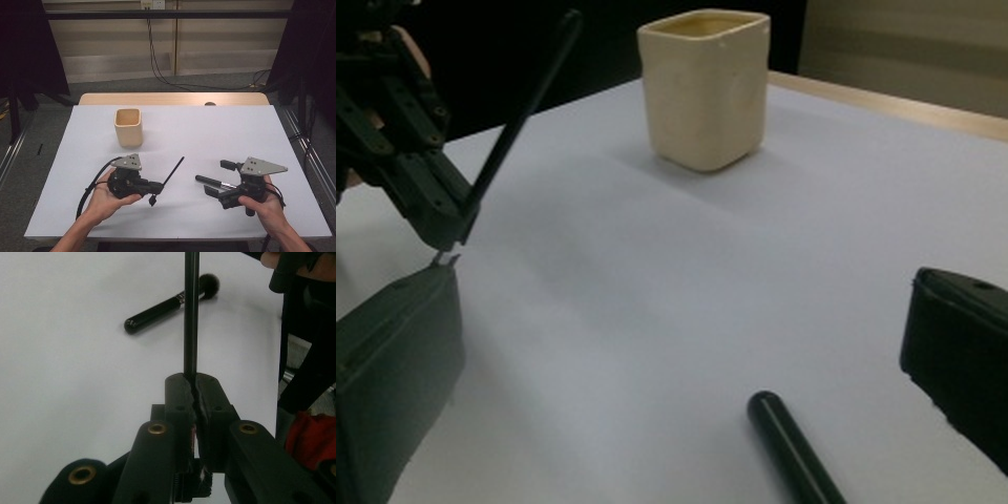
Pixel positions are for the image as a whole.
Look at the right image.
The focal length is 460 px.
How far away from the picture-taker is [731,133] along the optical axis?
14.50 inches

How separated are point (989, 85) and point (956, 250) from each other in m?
1.31

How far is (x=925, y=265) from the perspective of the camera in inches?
10.81

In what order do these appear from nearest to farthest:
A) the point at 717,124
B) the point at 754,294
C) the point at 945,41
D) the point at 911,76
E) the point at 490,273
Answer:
the point at 754,294 < the point at 490,273 < the point at 717,124 < the point at 945,41 < the point at 911,76

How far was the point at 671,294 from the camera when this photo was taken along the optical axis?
0.27 m

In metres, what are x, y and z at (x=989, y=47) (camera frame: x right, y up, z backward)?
(0.839, 0.543, -1.263)

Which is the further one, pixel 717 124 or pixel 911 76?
pixel 911 76

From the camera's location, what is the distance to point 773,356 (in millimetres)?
231

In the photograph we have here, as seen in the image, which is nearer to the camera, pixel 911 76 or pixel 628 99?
pixel 628 99

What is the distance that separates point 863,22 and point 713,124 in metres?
1.41

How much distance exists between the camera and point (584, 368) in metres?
0.23

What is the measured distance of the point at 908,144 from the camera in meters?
0.40

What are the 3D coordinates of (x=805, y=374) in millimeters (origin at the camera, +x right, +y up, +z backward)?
(63, -58, -221)

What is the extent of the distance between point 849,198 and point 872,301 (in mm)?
106

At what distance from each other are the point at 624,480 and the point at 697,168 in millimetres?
255

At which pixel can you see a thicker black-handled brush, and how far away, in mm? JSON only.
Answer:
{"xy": [794, 446], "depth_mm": 177}

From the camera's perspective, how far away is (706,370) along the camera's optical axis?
22.6 centimetres

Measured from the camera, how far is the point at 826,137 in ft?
1.38
